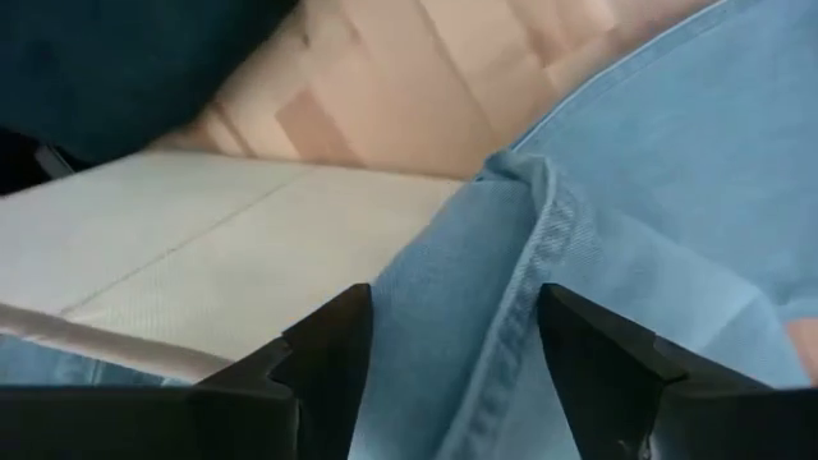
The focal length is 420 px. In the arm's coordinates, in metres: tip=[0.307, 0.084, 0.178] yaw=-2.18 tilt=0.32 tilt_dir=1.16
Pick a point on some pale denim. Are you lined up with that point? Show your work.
Pale denim: at (643, 205)
Going straight down, the gripper lands at: (516, 153)
Gap right in the image ~ 0.071 m
Gap up in the image ~ -0.015 m
Image right, in the arm's axes = (cos(yaw), sin(yaw)) = (cos(-2.18), sin(-2.18)) = (-0.572, -0.820)
Image up, in the arm's axes = (-sin(yaw), cos(yaw)) = (0.820, -0.572)
Move = gap right * image right + gap up * image up = 0.071 * (-0.572, -0.820) + (-0.015) * (0.820, -0.572) = (-0.053, -0.050) m
Goal = tip + move = (0.307, 0.084) + (-0.053, -0.050) = (0.254, 0.034) m
Distance to move = sqrt((-0.053)**2 + (-0.050)**2) = 0.073 m
Lined up (within 0.02 m)? 0.073 >= 0.02, so no
